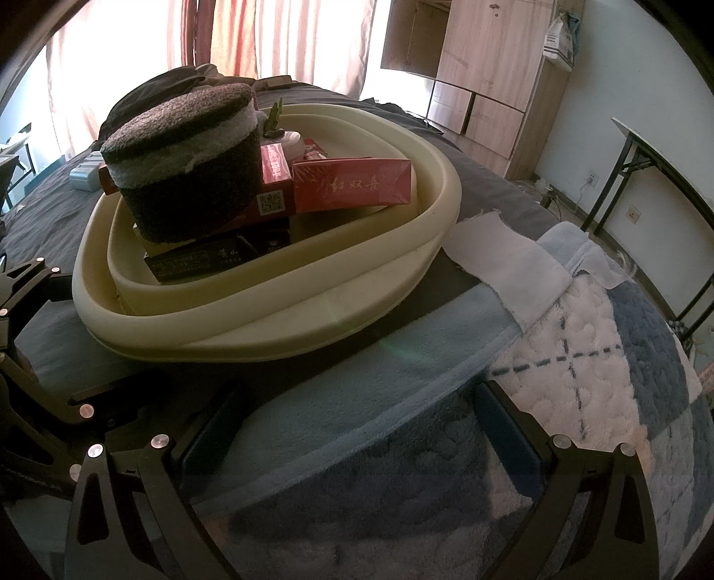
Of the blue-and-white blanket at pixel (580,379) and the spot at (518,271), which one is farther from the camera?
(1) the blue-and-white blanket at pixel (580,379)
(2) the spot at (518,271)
2
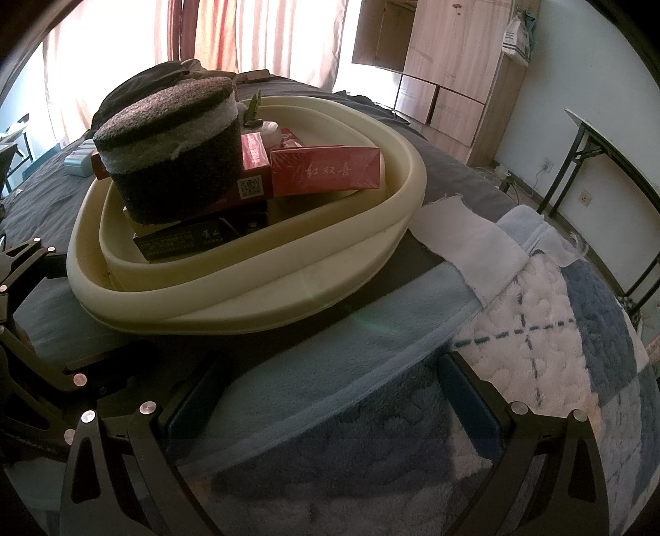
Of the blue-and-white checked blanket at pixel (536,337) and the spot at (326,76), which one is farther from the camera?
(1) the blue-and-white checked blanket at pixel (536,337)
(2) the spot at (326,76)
2
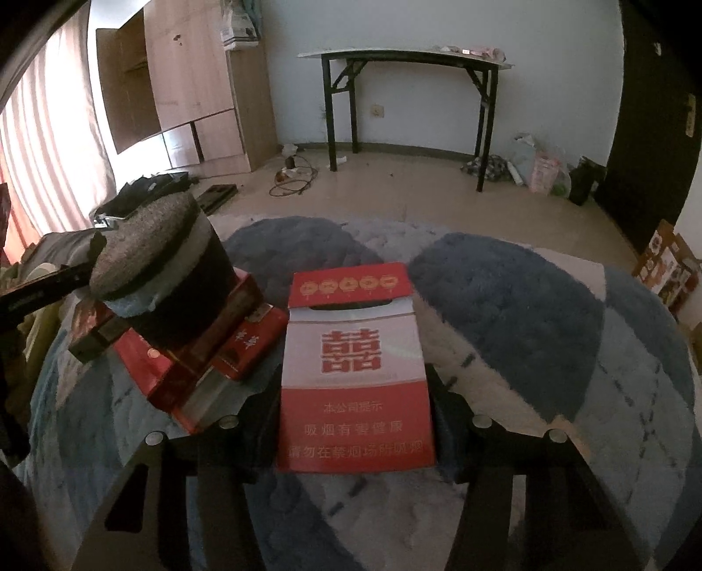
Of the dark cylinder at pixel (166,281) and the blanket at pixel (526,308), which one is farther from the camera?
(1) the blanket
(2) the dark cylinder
1
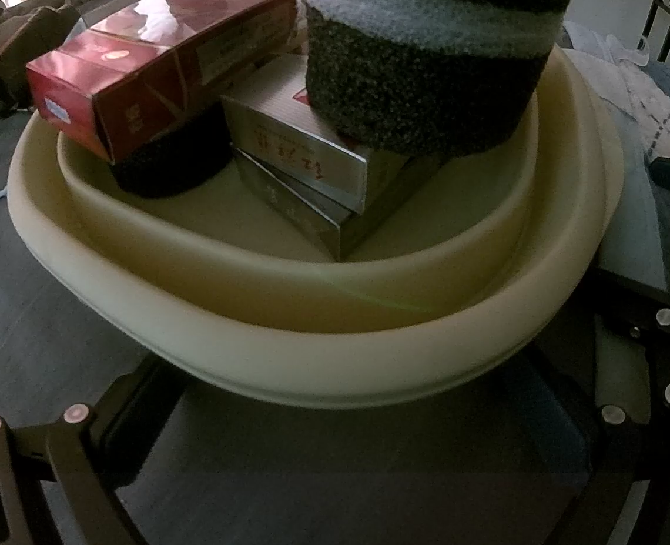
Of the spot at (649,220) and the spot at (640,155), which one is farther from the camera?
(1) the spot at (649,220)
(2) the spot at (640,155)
2
